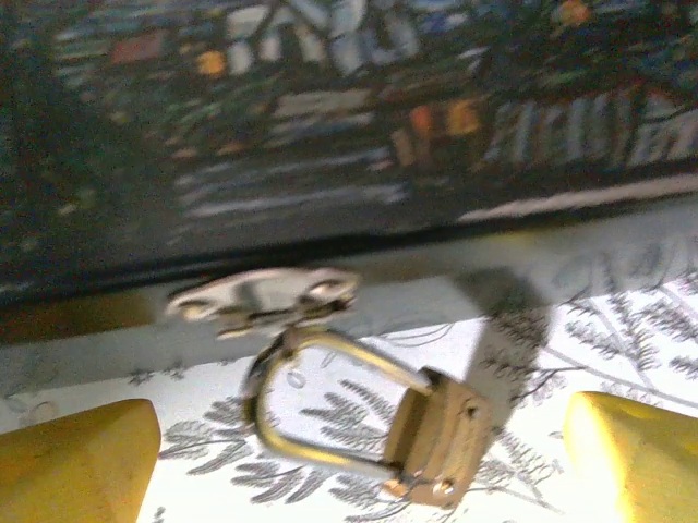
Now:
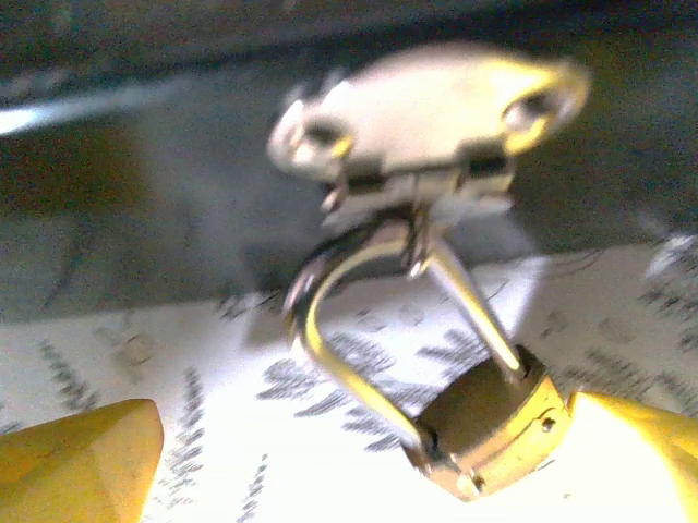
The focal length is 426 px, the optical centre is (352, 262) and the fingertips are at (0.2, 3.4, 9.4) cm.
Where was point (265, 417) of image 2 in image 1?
[162, 475]
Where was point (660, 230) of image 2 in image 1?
[489, 311]
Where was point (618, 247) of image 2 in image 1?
[464, 321]
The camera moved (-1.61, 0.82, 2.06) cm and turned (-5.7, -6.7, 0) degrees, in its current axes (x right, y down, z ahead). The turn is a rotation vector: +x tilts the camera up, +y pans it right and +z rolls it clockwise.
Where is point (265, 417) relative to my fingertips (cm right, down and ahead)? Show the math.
Match in image 1: (162, 475)
Lens distortion: small
With the camera's turn undone = (162, 475) rotated by (5.7, 6.7, 0) degrees = (226, 417)
Disparity in x = 226 - 265 = -39 px
Pixels from centre = 226 - 352 = -126 px
Depth = (focal length * move right - pixels from centre * move ahead) / disparity = (426 * (-1.61) - (-126) * 2.06) / (-39) = (-685.86 - (-259.56)) / (-39) = -426.3 / (-39) = 10.9 cm
Right of the camera = (x - centre x) * depth / focal length = (265 - 352) * 10.9 / 426 = -2.2 cm
Down from the camera = (y - centre y) * depth / focal length = (417 - 262) * 10.9 / 426 = 4.0 cm
Offset = (right, down, depth) - fingertips = (-2.2, 4.0, 10.9) - (0.2, 3.4, 9.4) = (-2.4, 0.6, 1.5) cm
Between the fingers? maybe
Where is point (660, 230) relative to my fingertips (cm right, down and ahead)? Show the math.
Match in image 1: (489, 311)
Lens distortion: small
With the camera's turn undone = (489, 311) rotated by (5.7, 6.7, 0) degrees = (545, 270)
Disparity in x = 545 - 660 = -115 px
Pixels from centre = 545 - 352 = 193 px
Depth = (focal length * move right - pixels from centre * move ahead) / disparity = (426 * (-1.61) - 193 * 2.06) / (-115) = (-685.86 - 397.58) / (-115) = -1083.44 / (-115) = 9.4 cm
Right of the camera = (x - centre x) * depth / focal length = (660 - 352) * 9.4 / 426 = 6.8 cm
Down from the camera = (y - centre y) * depth / focal length = (230 - 262) * 9.4 / 426 = -0.7 cm
Offset = (right, down, depth) - fingertips = (6.8, -0.7, 9.4) - (0.2, 3.4, 9.4) = (6.6, -4.1, 0.0) cm
Between the fingers? no
